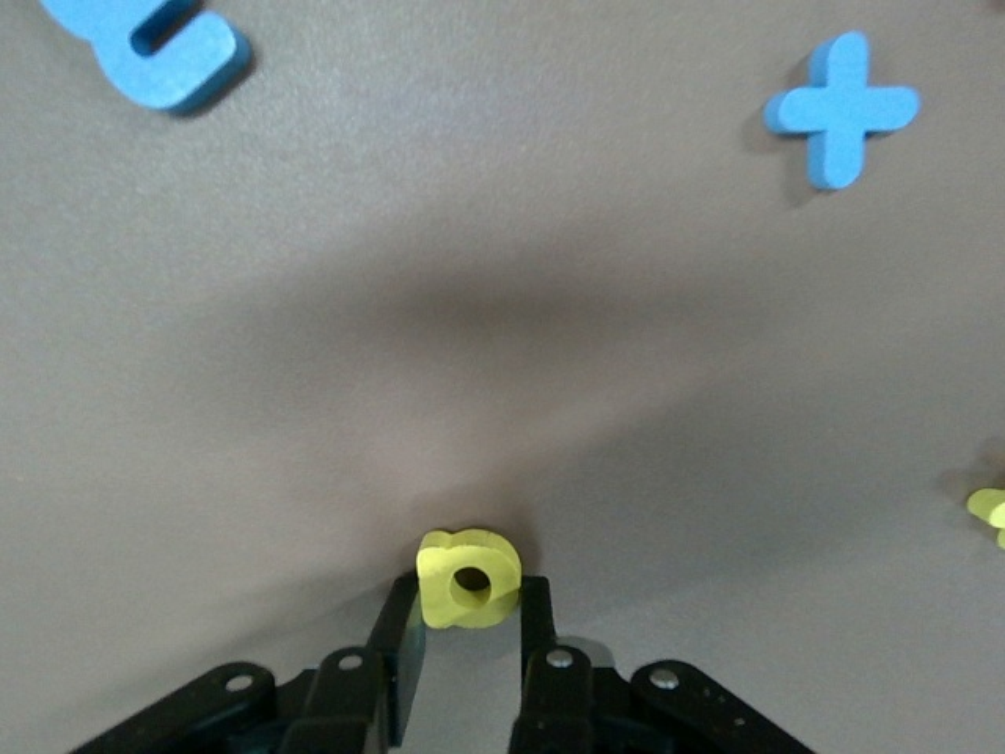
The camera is 136mm above the table.
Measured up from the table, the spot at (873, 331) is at 0mm.
